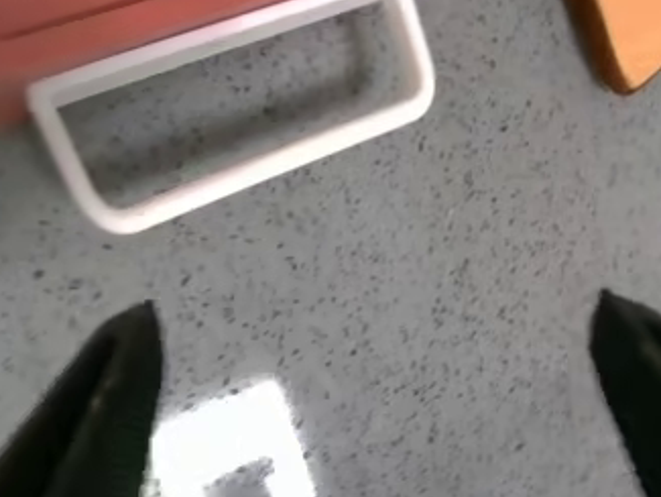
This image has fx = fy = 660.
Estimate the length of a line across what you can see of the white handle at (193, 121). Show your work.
True span ≈ 14.8 cm
Edge pixels: (57, 166), (426, 46)
Span in the image = sqrt((426 - 57)^2 + (166 - 46)^2) = 388 px
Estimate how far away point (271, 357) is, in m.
0.30
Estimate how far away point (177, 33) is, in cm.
20.6
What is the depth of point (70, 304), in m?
0.26
